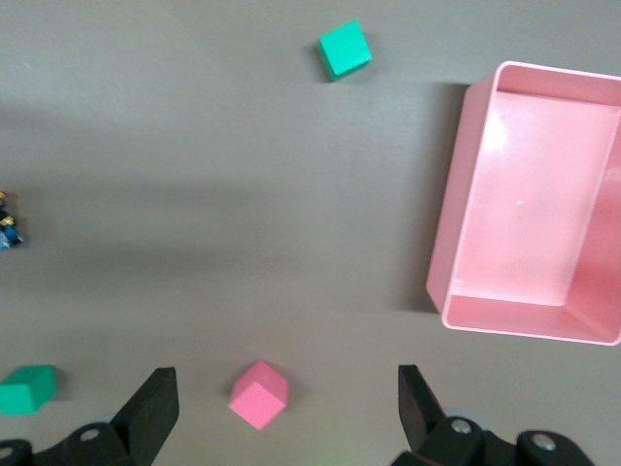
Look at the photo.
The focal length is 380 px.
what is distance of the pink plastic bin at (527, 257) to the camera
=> 56.2cm from the camera.
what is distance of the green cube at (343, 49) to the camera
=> 44.6cm from the camera.
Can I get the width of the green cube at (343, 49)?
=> Somewhere near 5.3cm.
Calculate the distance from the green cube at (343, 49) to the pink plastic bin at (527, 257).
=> Best guess: 40.2cm.
